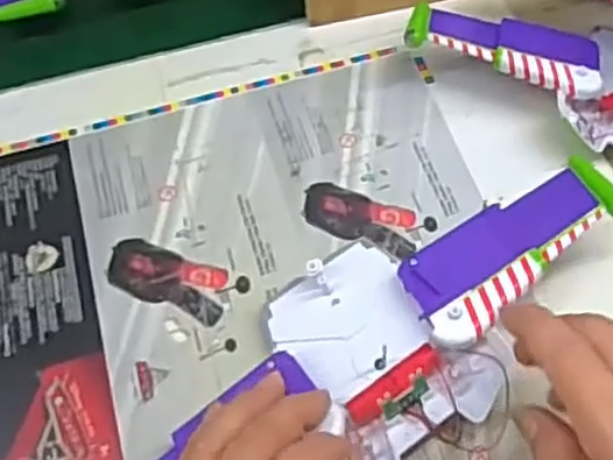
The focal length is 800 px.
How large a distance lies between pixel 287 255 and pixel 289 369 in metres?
0.08

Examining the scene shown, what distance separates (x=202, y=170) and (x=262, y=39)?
0.356 ft

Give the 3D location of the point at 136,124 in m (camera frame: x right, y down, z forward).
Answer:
(-0.100, -0.065, 0.497)

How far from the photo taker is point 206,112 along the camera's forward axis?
496 mm

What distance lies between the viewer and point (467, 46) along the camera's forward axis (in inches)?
18.18

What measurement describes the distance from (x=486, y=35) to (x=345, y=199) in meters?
0.13

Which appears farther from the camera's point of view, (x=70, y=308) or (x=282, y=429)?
(x=70, y=308)

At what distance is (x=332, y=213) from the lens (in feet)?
1.50

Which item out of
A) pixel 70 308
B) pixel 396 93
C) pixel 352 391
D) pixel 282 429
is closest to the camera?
pixel 282 429

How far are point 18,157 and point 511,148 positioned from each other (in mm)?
288

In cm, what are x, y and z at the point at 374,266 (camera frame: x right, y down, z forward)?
(3.6, 1.8, 42.0)

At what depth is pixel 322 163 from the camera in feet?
1.56

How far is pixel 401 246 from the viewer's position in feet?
1.47

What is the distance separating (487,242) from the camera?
0.40m

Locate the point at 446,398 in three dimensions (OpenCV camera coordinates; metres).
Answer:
(0.068, 0.078, 0.388)

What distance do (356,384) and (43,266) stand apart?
0.18 meters

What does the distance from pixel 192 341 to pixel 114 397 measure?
4.3cm

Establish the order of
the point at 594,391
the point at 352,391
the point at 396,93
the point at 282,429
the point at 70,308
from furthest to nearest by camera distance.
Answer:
the point at 396,93 → the point at 70,308 → the point at 352,391 → the point at 282,429 → the point at 594,391

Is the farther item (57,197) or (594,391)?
(57,197)

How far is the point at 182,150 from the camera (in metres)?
0.48

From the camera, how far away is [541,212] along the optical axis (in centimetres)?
40.0

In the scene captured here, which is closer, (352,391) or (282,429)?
(282,429)

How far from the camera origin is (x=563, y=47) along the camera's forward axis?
0.46 metres
